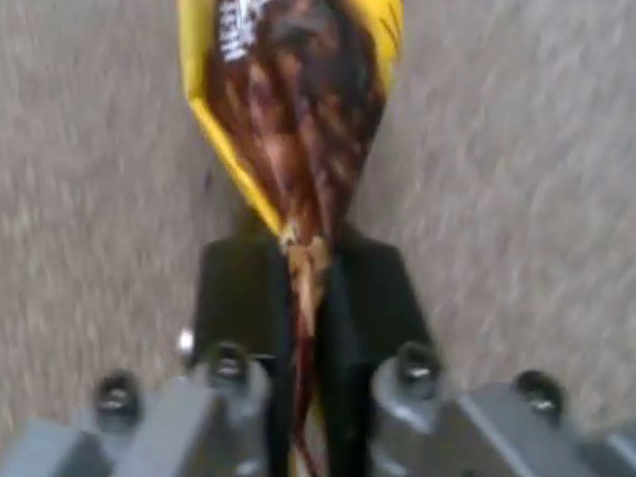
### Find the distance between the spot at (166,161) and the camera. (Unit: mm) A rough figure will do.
159

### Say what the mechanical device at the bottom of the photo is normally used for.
Gripping and picking up objects.

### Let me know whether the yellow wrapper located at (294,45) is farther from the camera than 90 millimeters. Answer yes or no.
yes

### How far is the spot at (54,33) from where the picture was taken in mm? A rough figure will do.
167

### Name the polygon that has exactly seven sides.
A heptagon

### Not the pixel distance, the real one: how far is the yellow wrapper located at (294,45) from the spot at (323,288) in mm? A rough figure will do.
43

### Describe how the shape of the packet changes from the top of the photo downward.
It is wide at the top and tapers to a narrow, pinched strip.

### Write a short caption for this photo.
A robotic gripper pinches a crumpled packet above a plain, speckled surface.

